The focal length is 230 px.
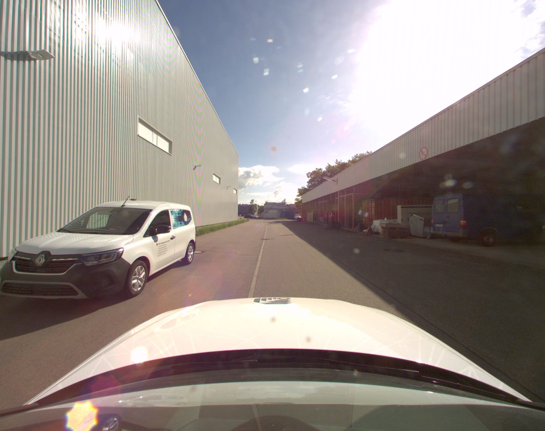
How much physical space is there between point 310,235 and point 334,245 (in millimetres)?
5507

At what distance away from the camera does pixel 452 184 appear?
23377 mm

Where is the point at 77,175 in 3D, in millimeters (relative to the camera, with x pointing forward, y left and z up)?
(8253, 7290, 1481)

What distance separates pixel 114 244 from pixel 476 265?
8.60 m

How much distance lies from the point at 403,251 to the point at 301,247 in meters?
4.01

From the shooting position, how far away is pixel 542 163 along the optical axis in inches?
580

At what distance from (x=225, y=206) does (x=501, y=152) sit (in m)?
31.1

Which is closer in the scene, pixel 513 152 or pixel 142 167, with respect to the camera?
pixel 142 167

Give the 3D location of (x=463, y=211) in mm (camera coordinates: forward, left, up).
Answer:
(9723, -8091, 181)

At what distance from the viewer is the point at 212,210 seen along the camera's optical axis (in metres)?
28.0

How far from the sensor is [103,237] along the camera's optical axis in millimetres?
3774

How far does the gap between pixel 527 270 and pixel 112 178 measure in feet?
47.9

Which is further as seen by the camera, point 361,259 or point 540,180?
point 540,180

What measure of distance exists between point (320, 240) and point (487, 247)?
279 inches

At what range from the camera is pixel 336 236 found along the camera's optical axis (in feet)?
50.3

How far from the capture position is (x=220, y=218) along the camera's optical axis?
32427 mm

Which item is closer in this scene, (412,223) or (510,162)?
(412,223)

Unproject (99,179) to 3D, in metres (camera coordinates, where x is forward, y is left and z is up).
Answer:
(9.31, 7.29, 1.51)

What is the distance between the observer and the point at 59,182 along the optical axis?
7.50m

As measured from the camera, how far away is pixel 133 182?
38.3 feet

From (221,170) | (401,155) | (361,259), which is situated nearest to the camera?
(361,259)

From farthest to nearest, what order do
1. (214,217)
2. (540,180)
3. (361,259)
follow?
(214,217), (540,180), (361,259)

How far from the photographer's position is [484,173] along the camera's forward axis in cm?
1853
